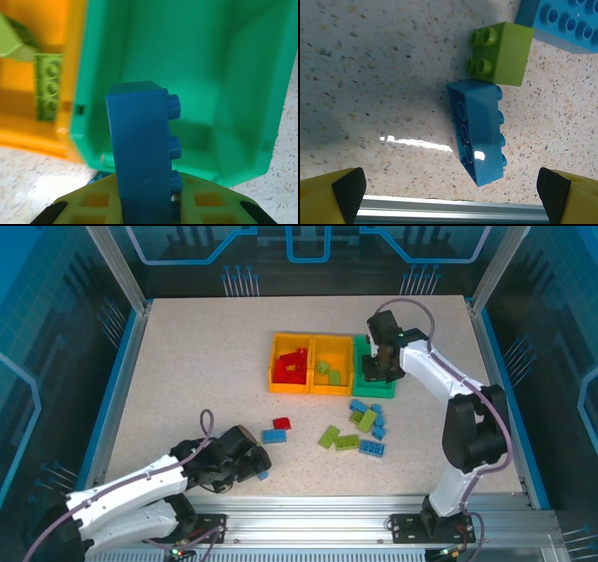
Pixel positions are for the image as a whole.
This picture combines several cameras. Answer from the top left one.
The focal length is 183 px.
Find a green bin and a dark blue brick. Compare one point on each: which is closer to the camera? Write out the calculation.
Green bin: at (195, 61), depth ≈ 17.7 cm
Dark blue brick: at (140, 149), depth ≈ 6.1 cm
Depths: 6.1 < 17.7
Closer: dark blue brick
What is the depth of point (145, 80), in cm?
18.1
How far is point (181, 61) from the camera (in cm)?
17.7
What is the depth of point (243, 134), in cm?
12.6
